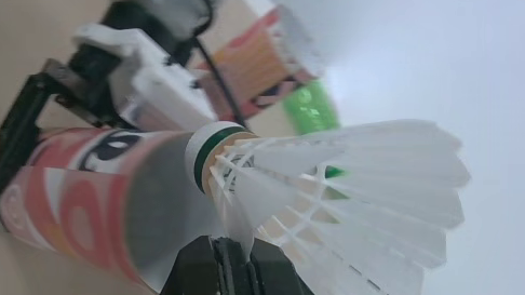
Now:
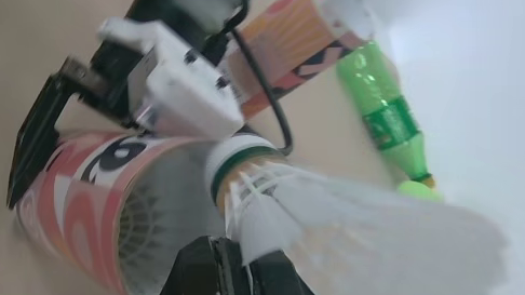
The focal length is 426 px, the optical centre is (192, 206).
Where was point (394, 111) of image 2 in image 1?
hidden
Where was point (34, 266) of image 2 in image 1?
[8, 263]
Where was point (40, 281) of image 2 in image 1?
[14, 278]
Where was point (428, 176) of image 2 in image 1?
hidden
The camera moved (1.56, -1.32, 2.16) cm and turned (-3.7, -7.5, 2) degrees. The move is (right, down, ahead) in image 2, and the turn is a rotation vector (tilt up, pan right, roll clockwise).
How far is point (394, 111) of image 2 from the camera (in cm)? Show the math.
In image 1: hidden, so can't triangulate
Depth ≈ 57.3 cm
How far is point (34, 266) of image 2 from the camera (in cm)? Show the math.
In image 1: (8, 263)
Lens distortion: small
With the camera's turn undone = (8, 263) rotated by (3.7, 7.5, -2) degrees = (73, 238)
Shift in x = 73 − 34 = 39 px
Pixels from centre = 73 − 192 = -119 px
Depth = (focal length × move right − pixels from centre × move ahead) ÷ shift = (426 × 1.56 − (-119) × 2.16) ÷ 39 = (664.56 − (-257.04)) ÷ 39 = 921.6 ÷ 39 = 23.6 cm
